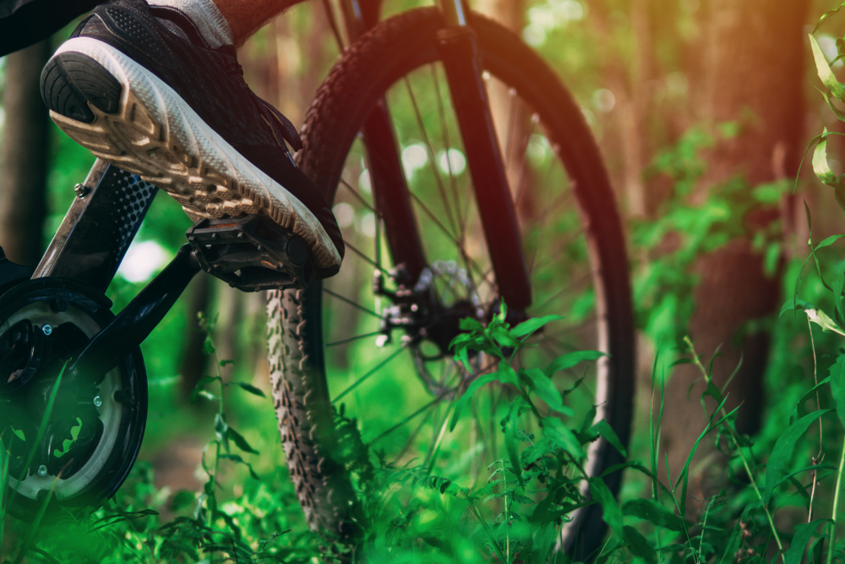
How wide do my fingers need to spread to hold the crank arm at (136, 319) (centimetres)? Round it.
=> 3
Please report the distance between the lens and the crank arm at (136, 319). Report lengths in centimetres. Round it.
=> 63
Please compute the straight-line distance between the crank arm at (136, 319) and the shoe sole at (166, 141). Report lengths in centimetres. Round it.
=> 15
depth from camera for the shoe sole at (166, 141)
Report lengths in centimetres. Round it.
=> 59
